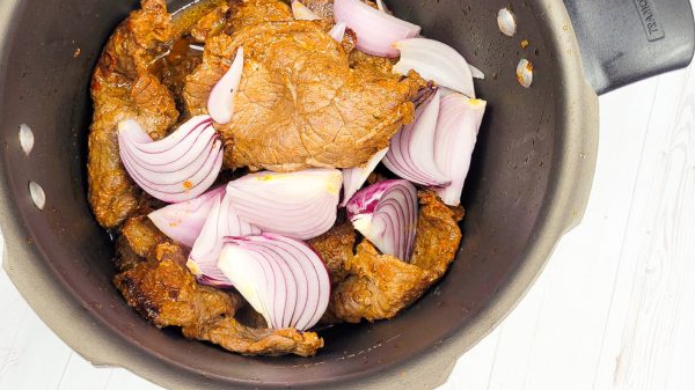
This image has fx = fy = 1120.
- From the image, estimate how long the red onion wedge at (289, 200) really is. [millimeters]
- 51 millimeters or so.
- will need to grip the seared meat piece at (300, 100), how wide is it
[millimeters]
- 71 millimeters
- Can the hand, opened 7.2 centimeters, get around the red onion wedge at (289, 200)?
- yes
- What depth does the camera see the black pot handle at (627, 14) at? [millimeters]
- Approximately 514 millimeters.
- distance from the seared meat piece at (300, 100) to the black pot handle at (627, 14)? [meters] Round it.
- Roughly 0.15 meters in a straight line.
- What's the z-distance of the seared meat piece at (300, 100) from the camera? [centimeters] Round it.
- 53 centimeters or so.
